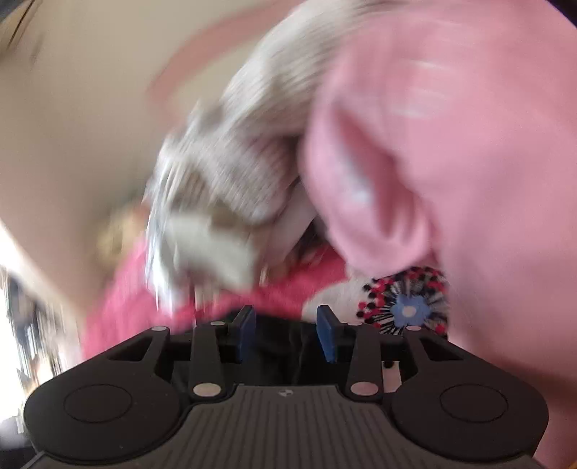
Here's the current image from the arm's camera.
**Next: the point at (280, 214) or the point at (73, 183), which is closer to the camera? Format: JSON**
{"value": "point at (280, 214)"}

**Which is at less depth: the point at (435, 283) or the point at (212, 189)? Format: JSON**
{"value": "point at (435, 283)"}

**Is the point at (352, 143) in front of the point at (89, 338), as seen from the camera? Format: JSON**
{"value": true}

**What depth does the camera see the point at (216, 393) at (millimeters)? Format: JSON**
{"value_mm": 55}

**Measure the point at (212, 189) to the point at (352, 143), straight line. Use millimeters. Format: JSON**
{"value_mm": 188}

